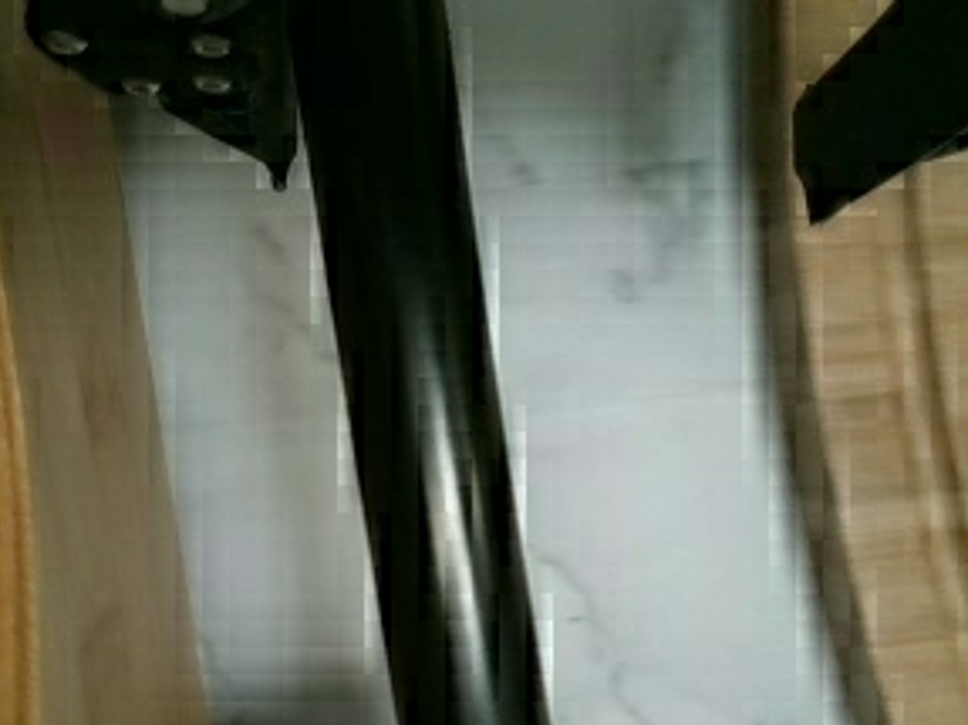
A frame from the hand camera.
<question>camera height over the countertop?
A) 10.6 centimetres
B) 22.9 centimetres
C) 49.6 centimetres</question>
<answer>B)</answer>
